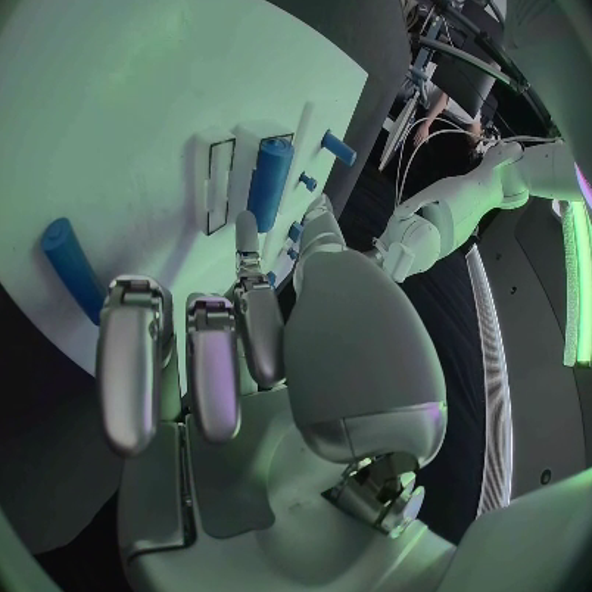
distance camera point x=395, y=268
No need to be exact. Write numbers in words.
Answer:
Three hundred three millimetres
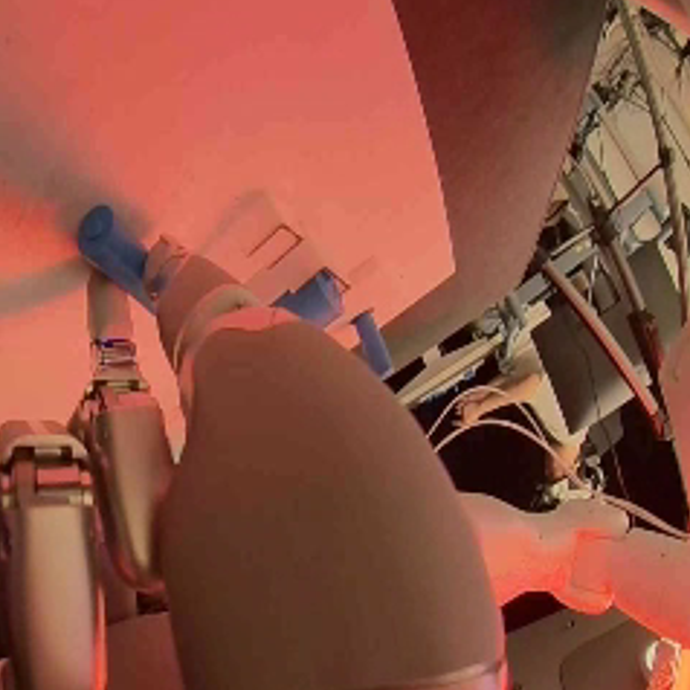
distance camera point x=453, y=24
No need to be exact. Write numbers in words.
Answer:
One hundred thirty-one millimetres
